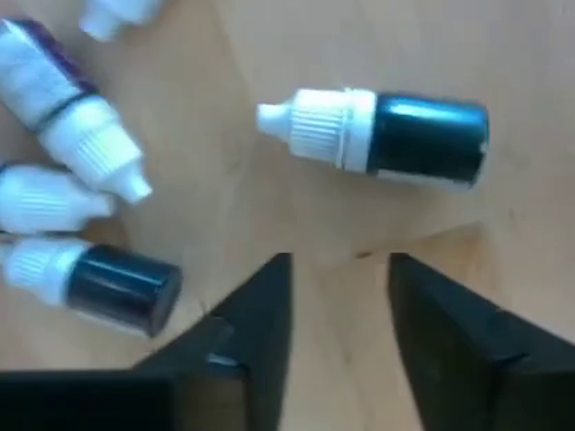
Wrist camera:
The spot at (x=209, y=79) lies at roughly one hundred ten millimetres from the camera.
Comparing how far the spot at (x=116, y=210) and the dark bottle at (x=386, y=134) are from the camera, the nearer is the dark bottle at (x=386, y=134).
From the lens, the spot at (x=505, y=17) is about ninety-six millimetres away.
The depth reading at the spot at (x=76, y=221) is one hundred thirteen millimetres.
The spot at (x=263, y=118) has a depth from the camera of ninety-eight millimetres.
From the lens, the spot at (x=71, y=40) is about one hundred thirteen millimetres away.
